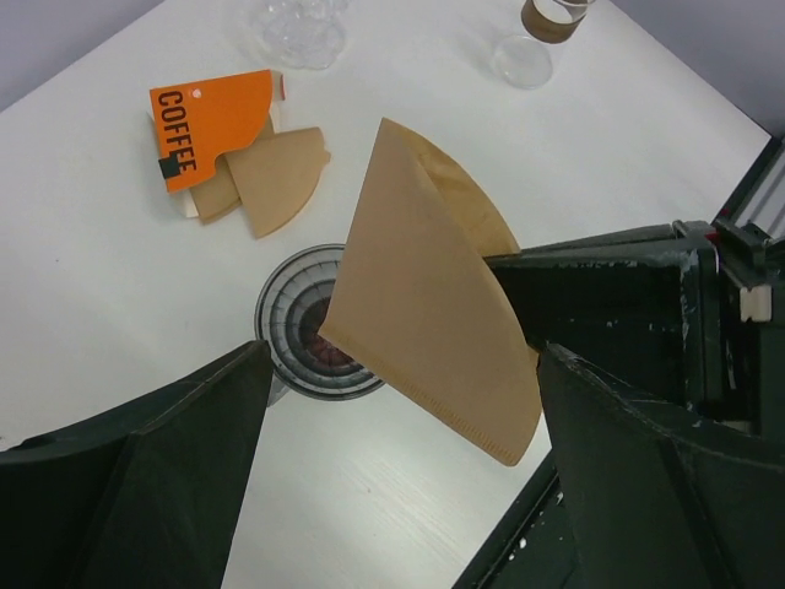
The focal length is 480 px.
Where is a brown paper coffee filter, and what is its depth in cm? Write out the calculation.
Pixel: (421, 312)
Endpoints: (387, 380), (501, 219)
Size in pixels = sqrt((501 - 387)^2 + (380 - 219)^2) = 197 px
True size: about 8.3 cm
Distance = focal length * true size / size in pixels = 480 * 8.3 / 197 = 20.2 cm
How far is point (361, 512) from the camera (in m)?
0.484
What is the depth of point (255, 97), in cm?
50.9
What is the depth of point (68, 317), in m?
0.485
